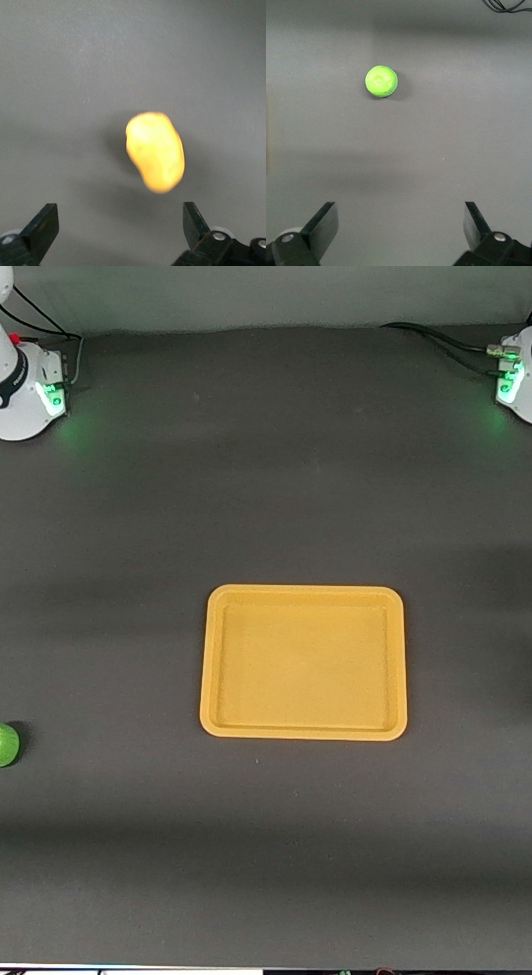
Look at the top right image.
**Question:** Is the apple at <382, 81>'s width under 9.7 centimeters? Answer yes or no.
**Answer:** yes

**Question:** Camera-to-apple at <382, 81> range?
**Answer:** Close to 47.6 centimeters.

